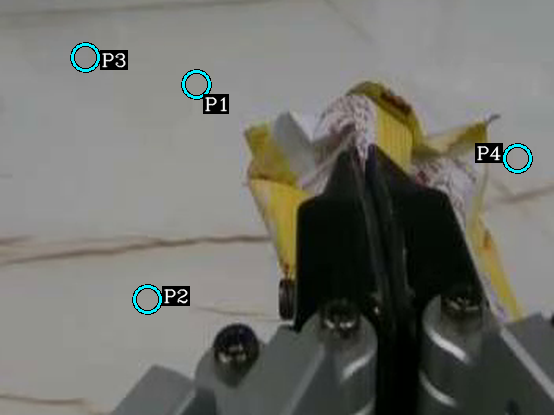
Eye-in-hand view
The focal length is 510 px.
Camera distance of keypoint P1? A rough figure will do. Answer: Around 464 mm.
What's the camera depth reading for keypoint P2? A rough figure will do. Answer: Around 320 mm.
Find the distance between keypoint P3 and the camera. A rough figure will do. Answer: Around 544 mm.
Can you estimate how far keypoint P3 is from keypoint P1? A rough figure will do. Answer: Around 154 mm.
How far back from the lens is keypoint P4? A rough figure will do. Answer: Around 326 mm.
